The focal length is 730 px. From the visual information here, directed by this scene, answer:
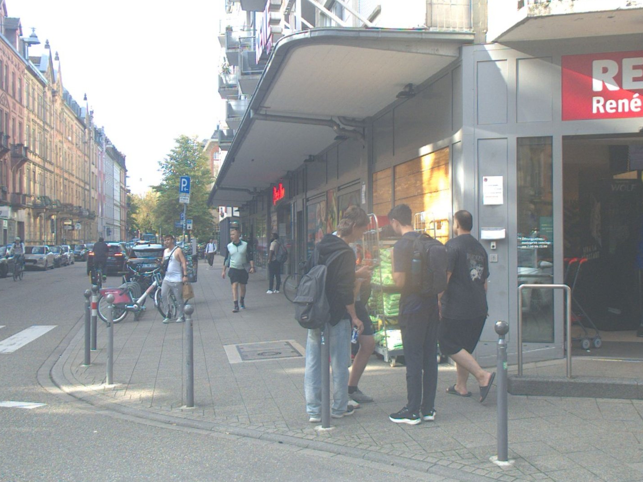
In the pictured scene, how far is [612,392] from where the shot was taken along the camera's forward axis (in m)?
6.76

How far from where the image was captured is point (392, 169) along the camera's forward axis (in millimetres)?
11210

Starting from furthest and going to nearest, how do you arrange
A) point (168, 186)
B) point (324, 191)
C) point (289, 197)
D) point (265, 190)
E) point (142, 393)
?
point (168, 186) > point (265, 190) > point (289, 197) > point (324, 191) > point (142, 393)

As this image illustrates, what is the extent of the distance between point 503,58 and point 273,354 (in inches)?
179

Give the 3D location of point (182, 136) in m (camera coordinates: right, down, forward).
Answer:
(-14.93, -10.73, 78.18)

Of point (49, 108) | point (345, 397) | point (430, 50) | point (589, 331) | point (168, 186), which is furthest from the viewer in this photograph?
point (168, 186)

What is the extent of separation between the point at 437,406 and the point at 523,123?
338 centimetres

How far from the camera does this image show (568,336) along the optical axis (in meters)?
8.56

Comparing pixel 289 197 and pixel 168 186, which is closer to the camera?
pixel 289 197

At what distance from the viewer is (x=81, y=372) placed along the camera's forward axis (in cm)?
896

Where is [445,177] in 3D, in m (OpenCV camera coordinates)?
(1.51, -0.74, 8.93)

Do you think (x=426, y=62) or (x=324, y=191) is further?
(x=324, y=191)

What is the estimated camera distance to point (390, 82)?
9.69 m

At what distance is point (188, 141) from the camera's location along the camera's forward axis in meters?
78.4

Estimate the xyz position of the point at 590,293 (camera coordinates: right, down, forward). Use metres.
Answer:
(3.84, 0.71, 10.49)

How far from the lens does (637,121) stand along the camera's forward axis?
776cm

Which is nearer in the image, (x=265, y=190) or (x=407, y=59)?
(x=407, y=59)

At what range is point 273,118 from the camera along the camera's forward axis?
12.1m

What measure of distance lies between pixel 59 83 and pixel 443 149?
2915 inches

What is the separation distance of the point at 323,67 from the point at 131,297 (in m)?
7.84

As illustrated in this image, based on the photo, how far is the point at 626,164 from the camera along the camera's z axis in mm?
12772

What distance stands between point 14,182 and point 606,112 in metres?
55.6

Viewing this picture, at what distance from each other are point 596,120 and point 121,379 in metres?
5.94
